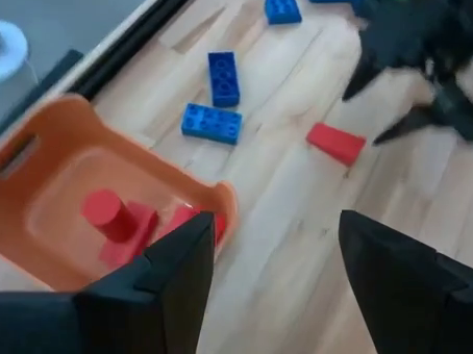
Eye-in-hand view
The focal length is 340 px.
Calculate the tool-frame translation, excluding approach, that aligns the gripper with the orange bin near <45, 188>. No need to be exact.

0.22 metres left, 0.08 metres down.

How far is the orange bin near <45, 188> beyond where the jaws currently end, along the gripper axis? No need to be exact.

0.22 metres.

